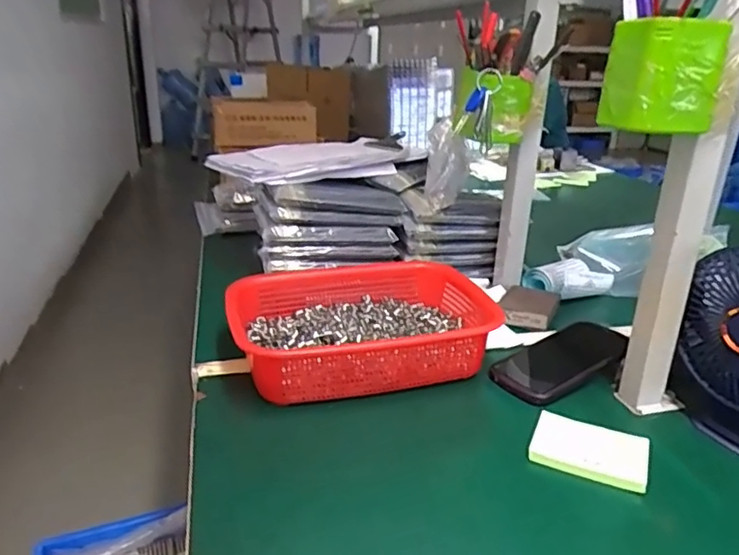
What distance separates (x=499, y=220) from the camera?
2.833 feet

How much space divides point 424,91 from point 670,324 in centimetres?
155.0

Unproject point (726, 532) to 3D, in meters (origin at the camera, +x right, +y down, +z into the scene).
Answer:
(0.276, 0.197, 0.445)

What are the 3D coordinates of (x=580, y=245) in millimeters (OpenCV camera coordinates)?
(368, -56, 1010)

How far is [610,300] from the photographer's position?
89.9cm

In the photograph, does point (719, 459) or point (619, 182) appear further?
point (619, 182)

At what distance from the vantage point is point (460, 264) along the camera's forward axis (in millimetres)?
874

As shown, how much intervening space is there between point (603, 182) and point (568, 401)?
4.416 ft

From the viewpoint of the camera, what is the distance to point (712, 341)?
0.545 metres

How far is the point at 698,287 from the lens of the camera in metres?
0.550

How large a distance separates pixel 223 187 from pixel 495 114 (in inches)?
29.65

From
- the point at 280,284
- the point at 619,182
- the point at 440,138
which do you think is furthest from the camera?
the point at 619,182

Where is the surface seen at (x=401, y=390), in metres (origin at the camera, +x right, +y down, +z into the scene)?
(0.034, 0.119, 0.613)

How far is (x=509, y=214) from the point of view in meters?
0.843

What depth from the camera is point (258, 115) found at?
1595 millimetres

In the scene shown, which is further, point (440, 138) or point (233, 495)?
point (440, 138)

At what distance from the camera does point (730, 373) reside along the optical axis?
53.3 cm

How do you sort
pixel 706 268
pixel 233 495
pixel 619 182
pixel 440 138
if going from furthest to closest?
pixel 619 182
pixel 440 138
pixel 706 268
pixel 233 495

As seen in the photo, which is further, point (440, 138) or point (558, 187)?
point (558, 187)

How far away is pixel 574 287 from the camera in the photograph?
0.840m

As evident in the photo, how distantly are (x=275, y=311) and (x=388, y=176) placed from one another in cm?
29.6

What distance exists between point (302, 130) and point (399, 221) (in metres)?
0.877

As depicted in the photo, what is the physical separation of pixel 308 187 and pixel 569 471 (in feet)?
1.669
